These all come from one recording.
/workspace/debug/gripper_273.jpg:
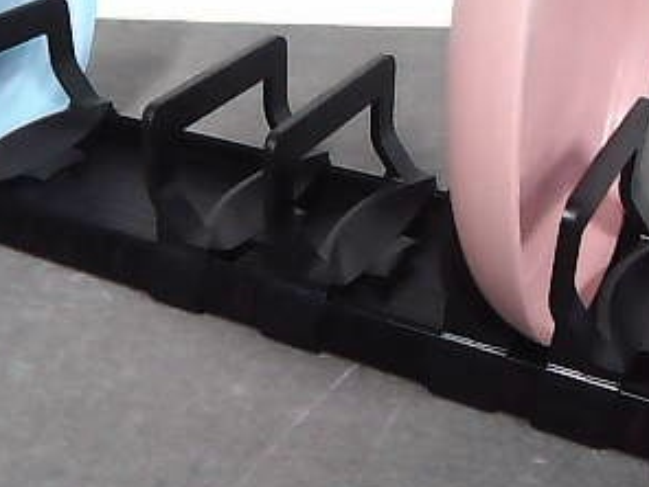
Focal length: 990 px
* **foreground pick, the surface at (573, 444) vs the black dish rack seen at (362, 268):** The surface at (573, 444).
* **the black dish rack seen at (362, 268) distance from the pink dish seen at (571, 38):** 0.116 m.
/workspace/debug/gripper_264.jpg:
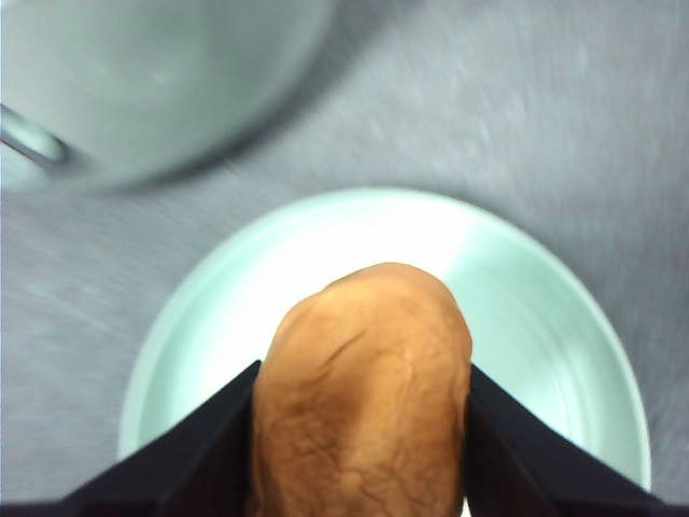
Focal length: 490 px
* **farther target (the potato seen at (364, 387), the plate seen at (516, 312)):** The plate.
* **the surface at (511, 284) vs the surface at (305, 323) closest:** The surface at (305, 323).
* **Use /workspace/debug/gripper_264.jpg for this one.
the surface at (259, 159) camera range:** 0.254 m.
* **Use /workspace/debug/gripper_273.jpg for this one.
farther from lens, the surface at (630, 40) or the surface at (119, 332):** The surface at (630, 40).
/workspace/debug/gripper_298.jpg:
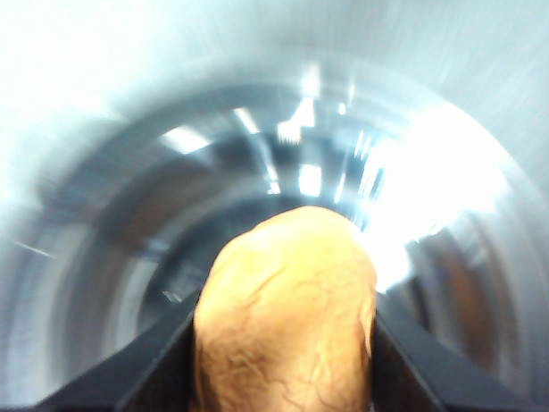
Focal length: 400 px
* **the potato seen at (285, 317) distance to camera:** 0.090 m.
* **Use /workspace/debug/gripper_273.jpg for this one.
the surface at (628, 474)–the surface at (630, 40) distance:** 0.192 m.
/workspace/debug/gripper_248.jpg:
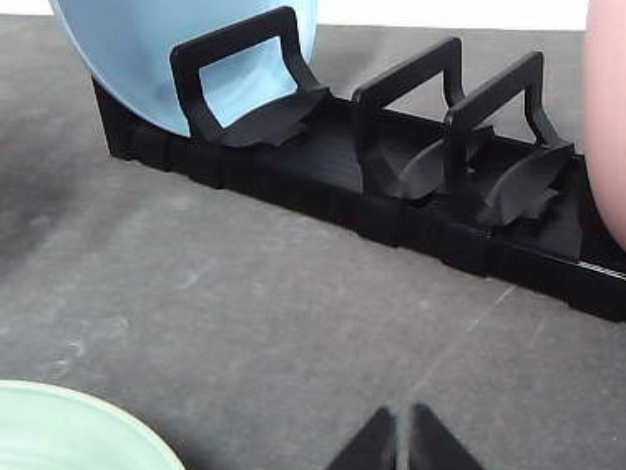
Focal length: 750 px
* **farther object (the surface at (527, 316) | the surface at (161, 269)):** The surface at (161, 269).
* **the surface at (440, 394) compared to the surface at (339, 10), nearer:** The surface at (440, 394).
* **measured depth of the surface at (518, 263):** 0.347 m.
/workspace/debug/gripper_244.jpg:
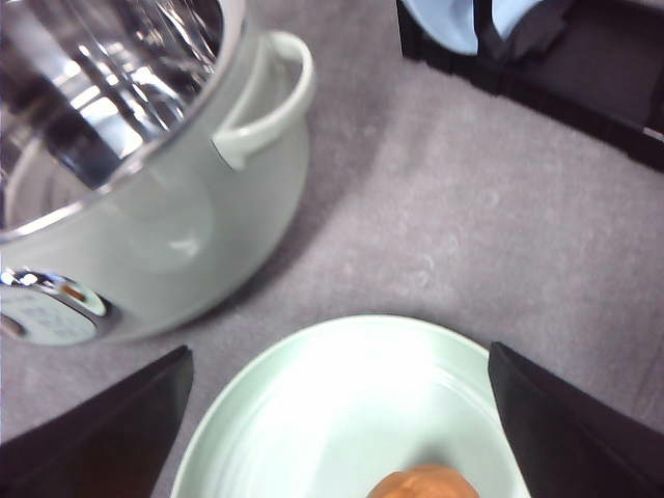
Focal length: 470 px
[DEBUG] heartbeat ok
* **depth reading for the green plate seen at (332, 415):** 0.263 m.
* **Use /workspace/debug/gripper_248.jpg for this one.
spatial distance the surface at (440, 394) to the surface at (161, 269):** 0.160 m.
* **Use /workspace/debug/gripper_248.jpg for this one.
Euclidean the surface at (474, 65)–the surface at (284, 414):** 0.406 m.
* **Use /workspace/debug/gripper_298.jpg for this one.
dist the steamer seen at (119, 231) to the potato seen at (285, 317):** 0.159 m.
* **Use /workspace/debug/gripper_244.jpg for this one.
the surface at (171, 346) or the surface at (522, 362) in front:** The surface at (522, 362).
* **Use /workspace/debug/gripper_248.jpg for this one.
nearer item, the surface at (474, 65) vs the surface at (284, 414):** The surface at (284, 414).
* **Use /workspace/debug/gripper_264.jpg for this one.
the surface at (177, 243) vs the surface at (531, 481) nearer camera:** The surface at (531, 481).
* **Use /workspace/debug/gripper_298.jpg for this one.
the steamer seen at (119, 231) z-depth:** 0.222 m.
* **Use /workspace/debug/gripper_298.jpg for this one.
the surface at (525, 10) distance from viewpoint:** 0.342 m.
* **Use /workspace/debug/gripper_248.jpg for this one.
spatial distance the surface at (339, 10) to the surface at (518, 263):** 0.440 m.
